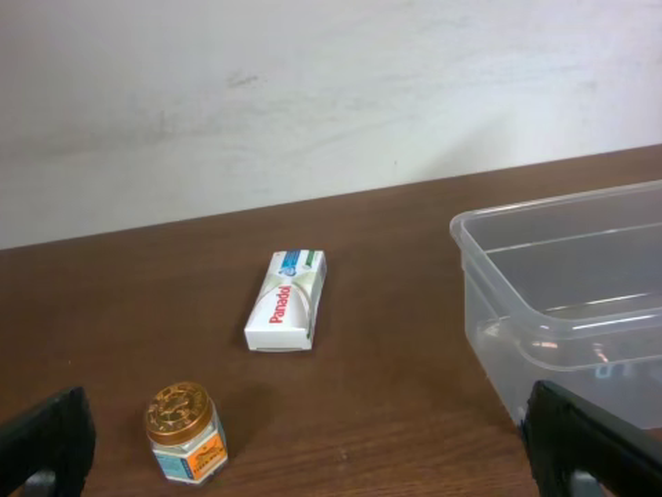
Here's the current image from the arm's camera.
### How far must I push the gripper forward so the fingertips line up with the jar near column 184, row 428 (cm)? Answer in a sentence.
Moving straight along its axis, the tool tip reaches the level of the jar near column 184, row 428 after 10.8 centimeters.

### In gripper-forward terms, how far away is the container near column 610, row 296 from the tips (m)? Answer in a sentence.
Counting only the direction the gripper points, the container near column 610, row 296 is ahead of the jaw tips by 0.228 meters.

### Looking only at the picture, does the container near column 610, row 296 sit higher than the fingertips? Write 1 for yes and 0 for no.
1.

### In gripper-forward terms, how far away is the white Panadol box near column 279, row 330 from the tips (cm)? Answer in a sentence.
Along the tool axis, the white Panadol box near column 279, row 330 sits beyond the tool tip by 21.5 centimeters.

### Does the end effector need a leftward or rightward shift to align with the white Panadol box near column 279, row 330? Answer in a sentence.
With the gripper as reference, the white Panadol box near column 279, row 330 sits to the left.

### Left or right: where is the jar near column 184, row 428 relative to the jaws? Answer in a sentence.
The jar near column 184, row 428 is positioned to the gripper's left.

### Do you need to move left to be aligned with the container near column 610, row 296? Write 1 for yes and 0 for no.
0

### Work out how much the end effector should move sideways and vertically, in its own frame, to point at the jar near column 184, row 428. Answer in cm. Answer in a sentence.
Aligning the claw with the jar near column 184, row 428 in the gripper's frame takes 7.1 centimeters left and 12.6 centimeters down.

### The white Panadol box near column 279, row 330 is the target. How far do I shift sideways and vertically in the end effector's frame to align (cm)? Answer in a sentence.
To line the gripper up with the white Panadol box near column 279, row 330 in its own frame, it should move 2.6 centimeters left and 13.9 centimeters down.

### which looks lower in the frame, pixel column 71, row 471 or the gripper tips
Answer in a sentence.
In the frame, pixel column 71, row 471 appears lower than the gripper tips.

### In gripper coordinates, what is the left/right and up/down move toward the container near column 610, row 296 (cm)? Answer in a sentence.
The sideways and vertical offset from the gripper's axis to the container near column 610, row 296 is 23.4 centimeters right and 11.5 centimeters down.

